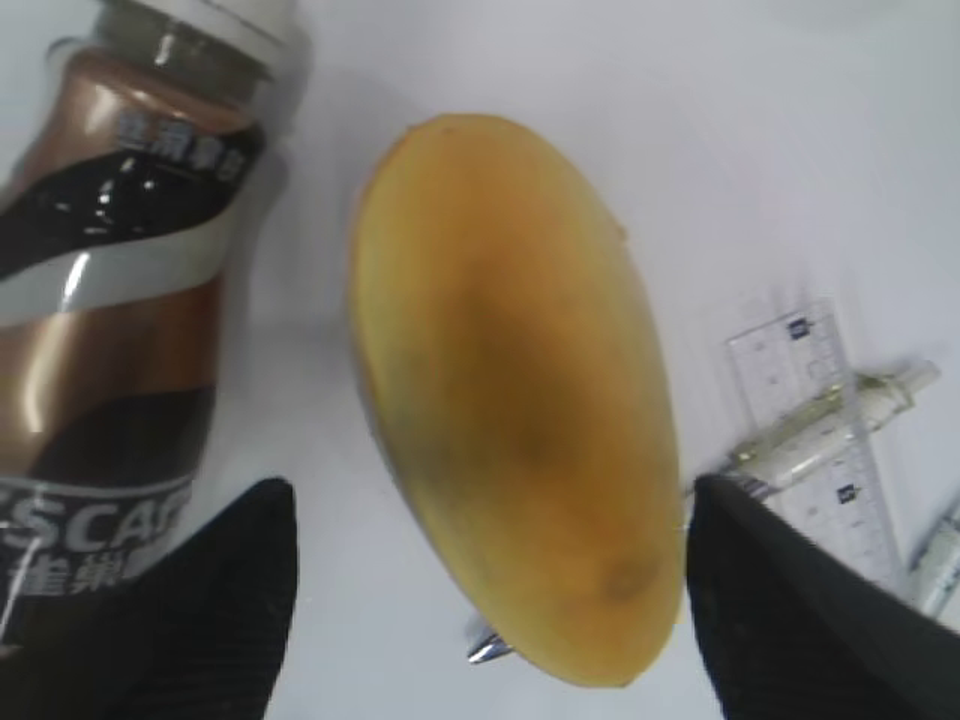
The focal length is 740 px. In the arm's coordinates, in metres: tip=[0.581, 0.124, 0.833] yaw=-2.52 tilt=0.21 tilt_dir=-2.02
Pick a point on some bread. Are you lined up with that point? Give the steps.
Bread: at (510, 396)
Where the gripper would land: (486, 507)
Error right in the image ~ 0.004 m
Error up in the image ~ 0.021 m
Image right, in the arm's axes = (cos(yaw), sin(yaw)) = (cos(-2.52), sin(-2.52)) = (-0.813, -0.582)
Image up, in the arm's axes = (-sin(yaw), cos(yaw)) = (0.582, -0.813)
Move = error right * image right + error up * image up = 0.004 * (-0.813, -0.582) + 0.021 * (0.582, -0.813) = (0.009, -0.019) m
Target = tip + move = (0.581, 0.124) + (0.009, -0.019) = (0.590, 0.105) m
Length of the move = sqrt(0.009**2 + (-0.019)**2) = 0.021 m
Lined up (within 0.02 m)? 0.021 >= 0.02, so no
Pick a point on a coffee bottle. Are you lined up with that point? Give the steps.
Coffee bottle: at (128, 287)
Where the gripper would land: (486, 507)
Error right in the image ~ -0.058 m
Error up in the image ~ 0.037 m
Image right, in the arm's axes = (cos(yaw), sin(yaw)) = (cos(-2.52), sin(-2.52)) = (-0.813, -0.582)
Image up, in the arm's axes = (-sin(yaw), cos(yaw)) = (0.582, -0.813)
Move = error right * image right + error up * image up = -0.058 * (-0.813, -0.582) + 0.037 * (0.582, -0.813) = (0.069, 0.004) m
Target = tip + move = (0.581, 0.124) + (0.069, 0.004) = (0.650, 0.128) m
Length of the move = sqrt(0.069**2 + 0.004**2) = 0.069 m
Lined up (within 0.02 m)? 0.069 >= 0.02, so no
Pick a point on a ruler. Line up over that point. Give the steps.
Ruler: at (810, 435)
Where the gripper would land: (486, 507)
Error right in the image ~ 0.095 m
Error up in the image ~ -0.013 m (as if seen from straight overhead; perspective puts the point's pixel above the landing spot)
Image right, in the arm's axes = (cos(yaw), sin(yaw)) = (cos(-2.52), sin(-2.52)) = (-0.813, -0.582)
Image up, in the arm's axes = (-sin(yaw), cos(yaw)) = (0.582, -0.813)
Move = error right * image right + error up * image up = 0.095 * (-0.813, -0.582) + (-0.013) * (0.582, -0.813) = (-0.085, -0.045) m
Target = tip + move = (0.581, 0.124) + (-0.085, -0.045) = (0.496, 0.079) m
Length of the move = sqrt((-0.085)**2 + (-0.045)**2) = 0.096 m
Lined up before moving (within 0.02 m)? 0.096 >= 0.02, so no
